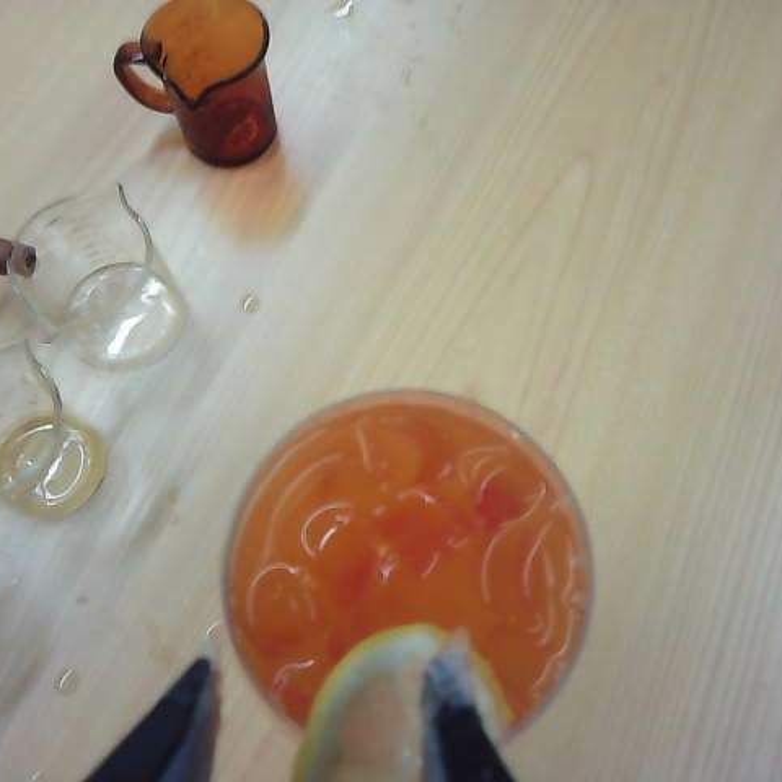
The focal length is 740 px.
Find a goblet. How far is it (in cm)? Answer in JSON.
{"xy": [411, 536], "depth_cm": 15.0}
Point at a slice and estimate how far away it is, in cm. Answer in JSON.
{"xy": [352, 717], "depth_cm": 10.2}
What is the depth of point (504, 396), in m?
0.353
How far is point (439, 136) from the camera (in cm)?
40.4
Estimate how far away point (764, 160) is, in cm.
40.1
